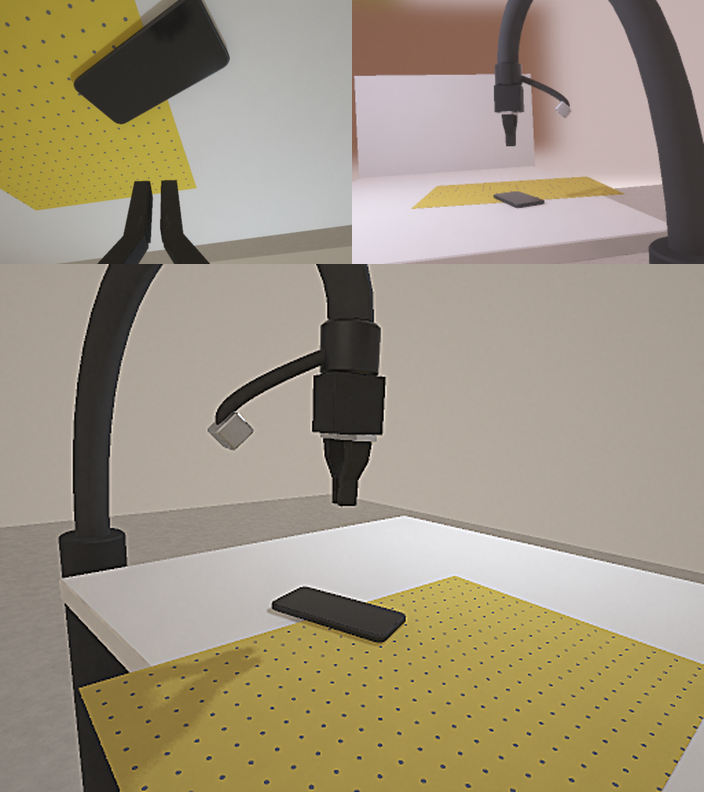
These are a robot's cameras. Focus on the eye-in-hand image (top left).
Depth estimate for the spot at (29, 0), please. 16.2 cm.
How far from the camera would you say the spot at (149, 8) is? 16.8 cm.
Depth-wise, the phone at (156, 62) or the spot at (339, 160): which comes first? The phone at (156, 62).
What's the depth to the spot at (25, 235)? 51.3 cm.
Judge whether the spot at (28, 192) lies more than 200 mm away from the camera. Yes.
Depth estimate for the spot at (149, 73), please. 19.9 cm.
